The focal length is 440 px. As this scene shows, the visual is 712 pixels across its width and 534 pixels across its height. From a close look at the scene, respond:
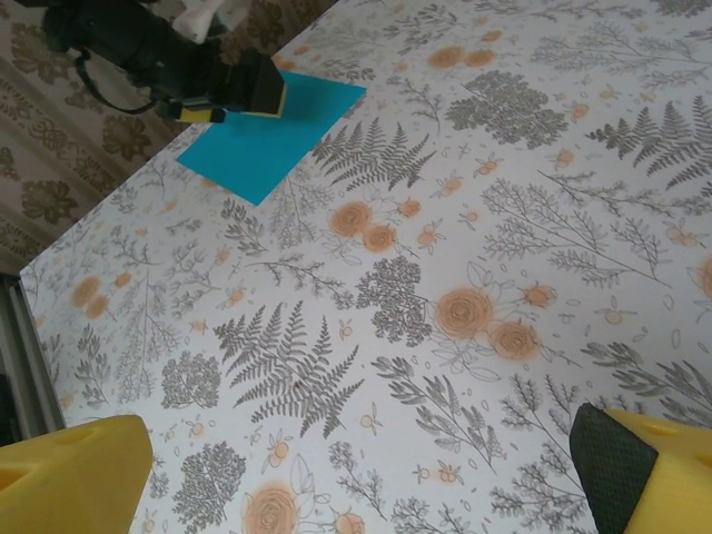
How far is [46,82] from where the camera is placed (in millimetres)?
550

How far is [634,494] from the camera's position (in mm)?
75

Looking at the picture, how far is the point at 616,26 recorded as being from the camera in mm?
428

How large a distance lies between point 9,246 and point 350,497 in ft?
2.028

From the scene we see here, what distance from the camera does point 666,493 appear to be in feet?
0.222

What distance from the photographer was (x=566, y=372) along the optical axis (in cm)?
27.6

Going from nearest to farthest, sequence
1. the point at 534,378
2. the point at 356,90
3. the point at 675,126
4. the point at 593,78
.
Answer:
the point at 534,378
the point at 675,126
the point at 593,78
the point at 356,90

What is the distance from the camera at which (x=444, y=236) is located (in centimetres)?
36.5

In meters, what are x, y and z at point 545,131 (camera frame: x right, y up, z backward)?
(0.167, 0.121, -0.388)

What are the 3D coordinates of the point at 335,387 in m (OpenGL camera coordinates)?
(-0.018, -0.091, -0.326)

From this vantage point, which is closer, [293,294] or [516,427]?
[516,427]

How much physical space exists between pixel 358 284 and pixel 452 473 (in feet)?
0.536

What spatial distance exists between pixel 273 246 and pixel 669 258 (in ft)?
1.074

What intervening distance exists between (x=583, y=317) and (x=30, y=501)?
0.302 metres

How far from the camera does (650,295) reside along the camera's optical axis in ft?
0.926

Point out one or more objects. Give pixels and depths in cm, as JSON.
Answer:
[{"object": "paper", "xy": [273, 140], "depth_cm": 53.1}]

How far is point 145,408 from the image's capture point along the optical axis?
37.9 cm

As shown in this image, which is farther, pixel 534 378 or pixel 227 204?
pixel 227 204
